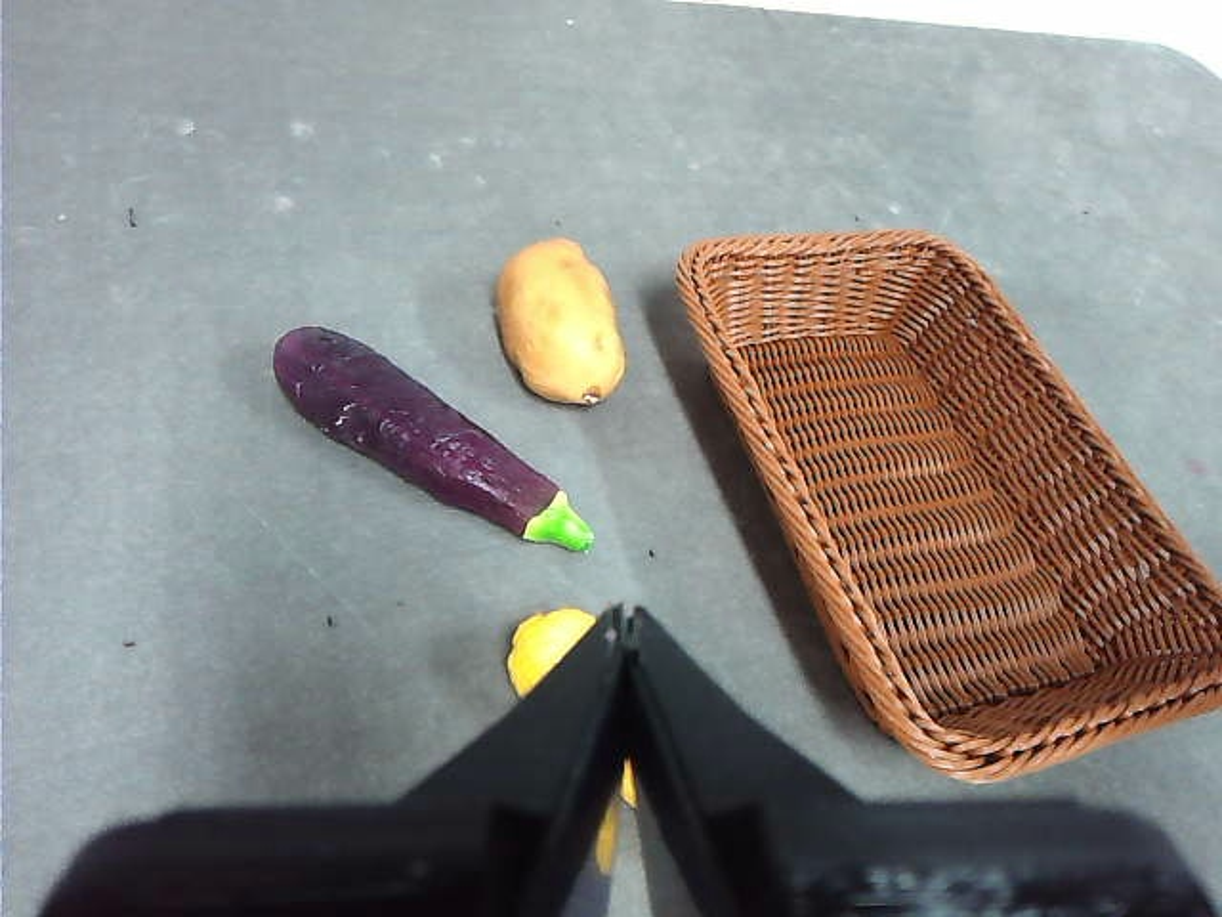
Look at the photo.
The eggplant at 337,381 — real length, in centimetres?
16.6 centimetres
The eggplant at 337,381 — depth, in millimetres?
390 millimetres
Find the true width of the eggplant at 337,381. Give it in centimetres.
3.9 centimetres
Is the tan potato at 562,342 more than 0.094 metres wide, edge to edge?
no
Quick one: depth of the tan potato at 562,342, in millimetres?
425 millimetres
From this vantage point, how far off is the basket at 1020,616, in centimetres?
43.0 centimetres
